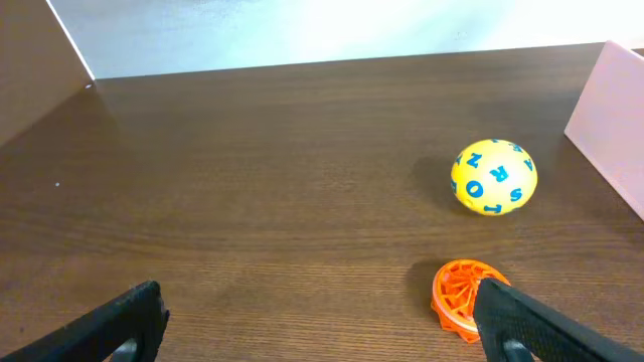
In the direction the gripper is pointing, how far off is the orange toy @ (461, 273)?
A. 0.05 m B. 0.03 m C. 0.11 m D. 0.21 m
C
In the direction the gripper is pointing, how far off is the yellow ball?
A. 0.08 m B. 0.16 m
B
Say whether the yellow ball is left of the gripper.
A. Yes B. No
B
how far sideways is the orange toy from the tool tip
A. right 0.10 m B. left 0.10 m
A
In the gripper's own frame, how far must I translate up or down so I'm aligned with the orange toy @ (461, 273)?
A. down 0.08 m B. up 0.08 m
A
